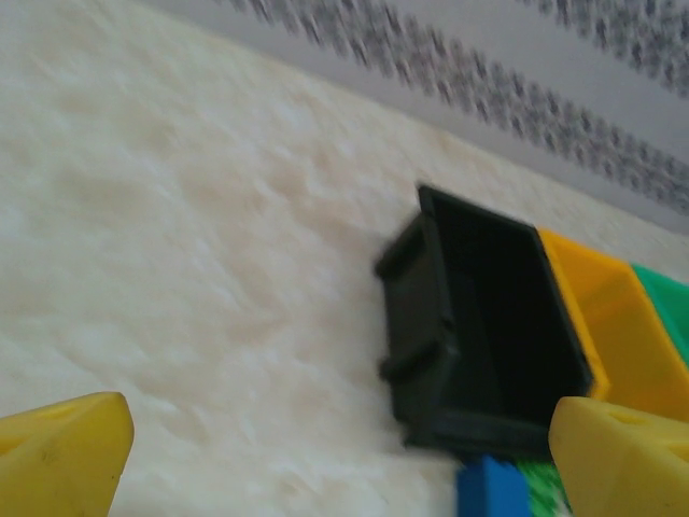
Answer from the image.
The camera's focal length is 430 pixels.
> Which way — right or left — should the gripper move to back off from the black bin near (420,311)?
left
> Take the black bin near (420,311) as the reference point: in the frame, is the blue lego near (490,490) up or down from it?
down
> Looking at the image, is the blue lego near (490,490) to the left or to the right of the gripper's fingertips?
right
